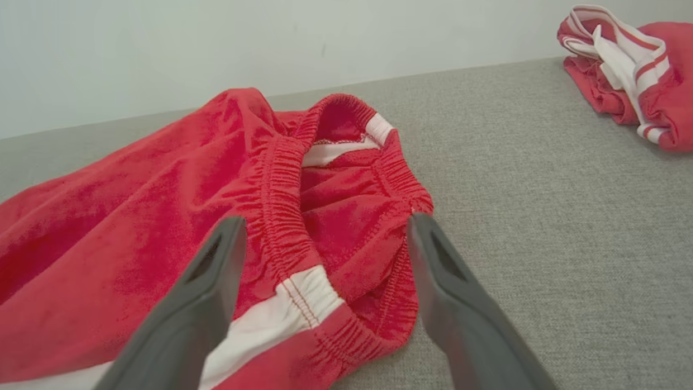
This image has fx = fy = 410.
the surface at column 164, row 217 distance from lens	7.6 in.
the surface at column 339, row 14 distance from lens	22.2 in.
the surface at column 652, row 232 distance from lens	7.5 in.
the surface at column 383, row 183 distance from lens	9.3 in.
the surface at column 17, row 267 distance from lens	7.5 in.
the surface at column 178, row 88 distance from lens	25.4 in.
